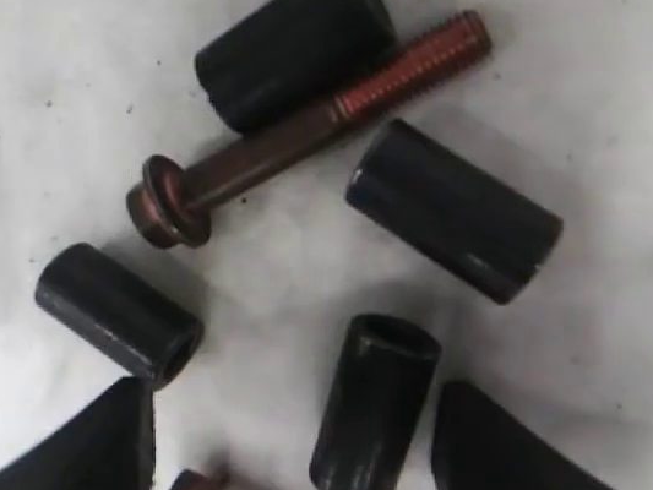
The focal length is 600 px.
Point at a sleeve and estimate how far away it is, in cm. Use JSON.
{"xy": [373, 408], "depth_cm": 11.3}
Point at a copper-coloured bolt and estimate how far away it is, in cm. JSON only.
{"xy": [315, 123], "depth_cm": 11.3}
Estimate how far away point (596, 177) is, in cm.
11.2
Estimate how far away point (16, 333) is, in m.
0.17
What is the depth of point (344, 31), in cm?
10.3
